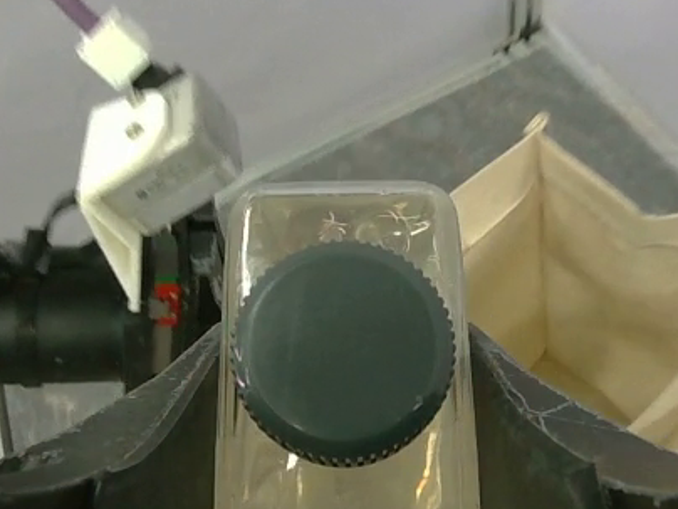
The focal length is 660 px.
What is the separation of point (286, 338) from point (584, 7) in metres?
0.723

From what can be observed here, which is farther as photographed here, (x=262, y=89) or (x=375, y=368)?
(x=262, y=89)

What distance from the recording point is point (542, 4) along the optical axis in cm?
78.4

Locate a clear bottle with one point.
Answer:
(343, 348)

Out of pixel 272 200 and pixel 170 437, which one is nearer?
pixel 170 437

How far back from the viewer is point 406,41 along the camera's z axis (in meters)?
0.782

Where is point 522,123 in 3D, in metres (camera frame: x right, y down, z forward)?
(0.203, -0.144, 0.718)

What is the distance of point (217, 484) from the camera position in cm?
11.1

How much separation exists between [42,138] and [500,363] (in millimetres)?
671

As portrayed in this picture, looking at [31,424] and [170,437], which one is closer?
[170,437]

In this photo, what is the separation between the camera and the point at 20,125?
0.658 m

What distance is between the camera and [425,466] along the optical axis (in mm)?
110

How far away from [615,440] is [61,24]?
0.640 m

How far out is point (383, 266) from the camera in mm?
101

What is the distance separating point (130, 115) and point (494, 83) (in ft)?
2.025

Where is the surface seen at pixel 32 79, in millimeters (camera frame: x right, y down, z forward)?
(-291, -166, 630)

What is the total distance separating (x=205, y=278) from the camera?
0.844 ft

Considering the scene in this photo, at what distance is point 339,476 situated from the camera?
4.40 inches
